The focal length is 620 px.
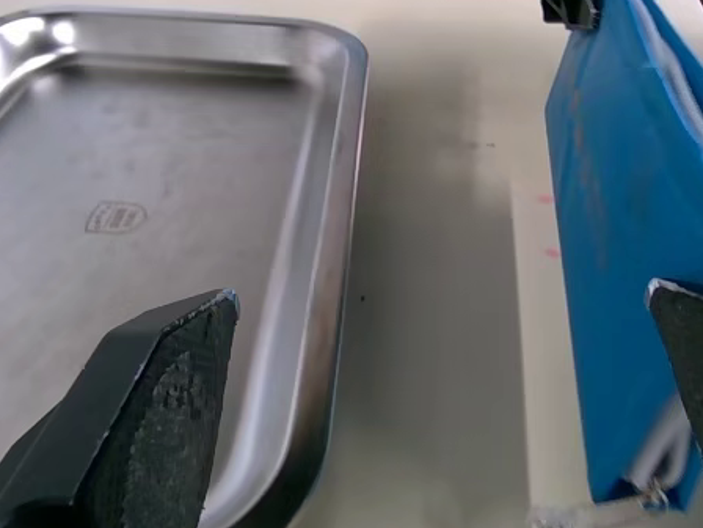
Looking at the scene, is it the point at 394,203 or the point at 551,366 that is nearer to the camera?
the point at 551,366

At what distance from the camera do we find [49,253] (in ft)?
0.848

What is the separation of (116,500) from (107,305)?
0.187 meters

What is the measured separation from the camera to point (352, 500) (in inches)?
7.14

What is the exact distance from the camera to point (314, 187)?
0.271 metres

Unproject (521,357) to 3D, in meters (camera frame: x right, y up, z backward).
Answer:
(0.059, -0.032, -0.212)

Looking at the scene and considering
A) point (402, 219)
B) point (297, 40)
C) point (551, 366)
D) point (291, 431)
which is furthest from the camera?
point (297, 40)

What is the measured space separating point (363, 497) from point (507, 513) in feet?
0.138

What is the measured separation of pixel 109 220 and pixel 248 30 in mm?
147

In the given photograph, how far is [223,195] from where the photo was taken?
0.280 meters

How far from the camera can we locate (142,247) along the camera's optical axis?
260 millimetres

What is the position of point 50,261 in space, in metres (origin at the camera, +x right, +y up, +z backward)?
(-0.121, 0.001, -0.255)

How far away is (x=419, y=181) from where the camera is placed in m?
0.284

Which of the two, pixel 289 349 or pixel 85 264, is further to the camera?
pixel 85 264

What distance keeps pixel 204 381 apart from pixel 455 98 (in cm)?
27.7

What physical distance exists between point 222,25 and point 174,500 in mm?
326

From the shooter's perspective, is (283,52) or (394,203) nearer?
(394,203)

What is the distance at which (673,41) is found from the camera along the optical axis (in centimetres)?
12.8

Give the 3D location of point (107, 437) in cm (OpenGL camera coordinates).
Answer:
(-2.4, -1.7, -6.3)

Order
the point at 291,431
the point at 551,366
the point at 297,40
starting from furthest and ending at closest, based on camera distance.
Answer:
1. the point at 297,40
2. the point at 551,366
3. the point at 291,431

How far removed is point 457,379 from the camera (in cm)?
20.7

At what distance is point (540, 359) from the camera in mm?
212

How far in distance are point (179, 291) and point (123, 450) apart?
7.10 inches
